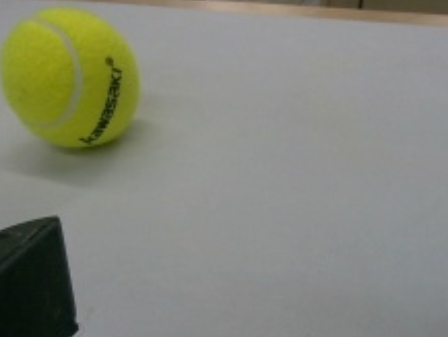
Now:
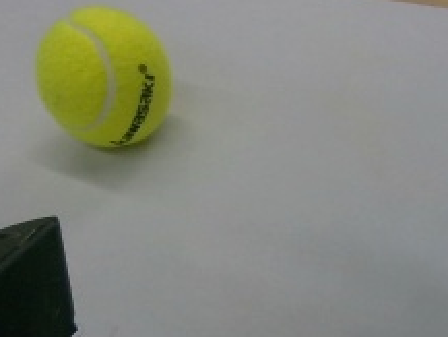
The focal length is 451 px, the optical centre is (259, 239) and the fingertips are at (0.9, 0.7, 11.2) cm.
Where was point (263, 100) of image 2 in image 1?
[230, 103]
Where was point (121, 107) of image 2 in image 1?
[89, 99]
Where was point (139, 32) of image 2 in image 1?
[104, 28]
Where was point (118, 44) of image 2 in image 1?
[84, 37]
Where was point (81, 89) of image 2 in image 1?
[47, 81]
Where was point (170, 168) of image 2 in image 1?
[141, 164]
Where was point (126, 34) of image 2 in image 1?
[92, 28]
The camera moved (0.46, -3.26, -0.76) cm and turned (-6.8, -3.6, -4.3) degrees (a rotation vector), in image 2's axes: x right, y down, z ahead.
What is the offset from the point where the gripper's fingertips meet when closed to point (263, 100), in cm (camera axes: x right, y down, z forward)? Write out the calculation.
In image 1: (230, 103)
Lens distortion: small
Without the rotation = (230, 103) rotated by (6.8, 3.6, 4.3) degrees = (271, 42)
Disparity in y = 42 - 100 = -58 px
Pixels from centre = 42 - 239 = -197 px
Depth = (focal length · move down - pixels from centre · move ahead) / disparity = (451 · (-3.26) - (-197) · (-0.76)) / (-58) = (-1470.26 - 149.72) / (-58) = -1619.98 / (-58) = 27.9 cm
Right of the camera = (x - centre x) · depth / focal length = (263 - 259) · 27.9 / 451 = 0.2 cm
Down from the camera = (y - centre y) · depth / focal length = (100 - 239) · 27.9 / 451 = -8.6 cm
From the fingertips = (right, down, depth) - fingertips = (0.2, -8.6, 27.9) - (0.9, 0.7, 11.2) = (-0.7, -9.3, 16.7) cm
If I closed now, would that point be between the fingertips? no
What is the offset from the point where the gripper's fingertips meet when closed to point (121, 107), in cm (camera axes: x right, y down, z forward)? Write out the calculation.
In image 1: (89, 99)
Lens distortion: small
Without the rotation = (89, 99) rotated by (6.8, 3.6, 4.3) degrees = (127, 30)
Disparity in y = 30 - 107 = -77 px
Pixels from centre = 30 - 239 = -209 px
Depth = (focal length · move down - pixels from centre · move ahead) / disparity = (451 · (-3.26) - (-209) · (-0.76)) / (-77) = (-1470.26 - 158.84) / (-77) = -1629.1 / (-77) = 21.2 cm
Right of the camera = (x - centre x) · depth / focal length = (121 - 259) · 21.2 / 451 = -6.5 cm
Down from the camera = (y - centre y) · depth / focal length = (107 - 239) · 21.2 / 451 = -6.2 cm
From the fingertips = (right, down, depth) - fingertips = (-6.5, -6.2, 21.2) - (0.9, 0.7, 11.2) = (-7.4, -6.9, 10.0) cm
If I closed now, would that point be between the fingertips? no
